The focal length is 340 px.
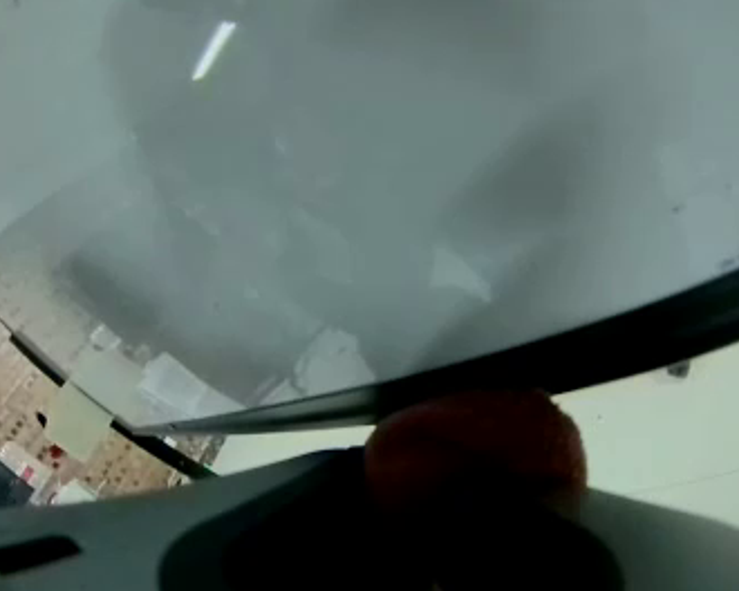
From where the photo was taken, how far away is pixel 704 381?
60.7 cm

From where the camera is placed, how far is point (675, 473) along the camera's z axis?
2.045ft

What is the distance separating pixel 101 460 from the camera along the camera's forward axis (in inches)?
78.40

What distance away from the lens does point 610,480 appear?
29.23 inches

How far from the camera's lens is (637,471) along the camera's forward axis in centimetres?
69.8

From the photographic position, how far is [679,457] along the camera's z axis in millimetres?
627

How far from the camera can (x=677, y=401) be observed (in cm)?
65.5

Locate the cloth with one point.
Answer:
[475,453]
